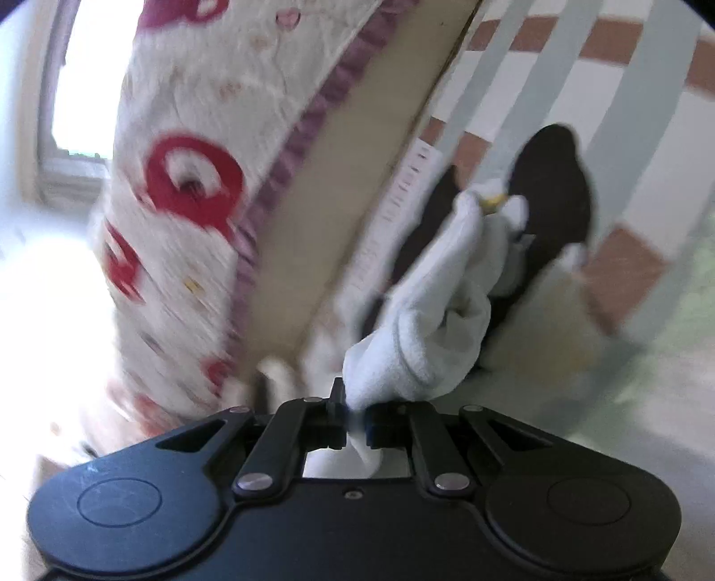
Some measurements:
Input: What depth would a depth sensor at the camera report for the surface at x=288, y=431?
Output: It's 0.08 m away.
Input: Find which of the surface at x=73, y=389 and the surface at x=140, y=120 lies farther from the camera.
Output: The surface at x=73, y=389 is more distant.
Input: need distance the surface at x=73, y=389 to the surface at x=346, y=186
Output: I'd say 1.60 m.
Input: I want the one farther from the camera, the surface at x=346, y=186 or the surface at x=490, y=105.
Output: The more distant is the surface at x=346, y=186.
Input: Judging from the image, how far is the surface at x=498, y=310 from the surface at x=140, y=120?
Output: 0.67 m or so.
Input: Could you estimate how far the surface at x=584, y=291 is from the camera?
Output: Estimated at 0.19 m.
Input: Less than 0.2 m from the camera: is that where the surface at x=498, y=310 is? Reply YES or NO.
Output: NO
Input: Any idea how far the surface at x=584, y=291 is from the surface at x=490, y=105?
Output: The distance is about 0.28 m.
